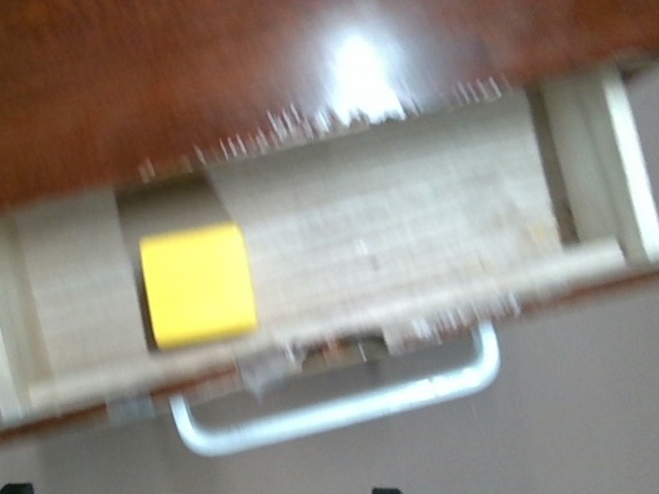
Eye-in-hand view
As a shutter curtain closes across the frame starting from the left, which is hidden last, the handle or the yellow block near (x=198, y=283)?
the handle
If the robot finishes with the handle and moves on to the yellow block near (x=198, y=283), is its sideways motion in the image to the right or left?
left
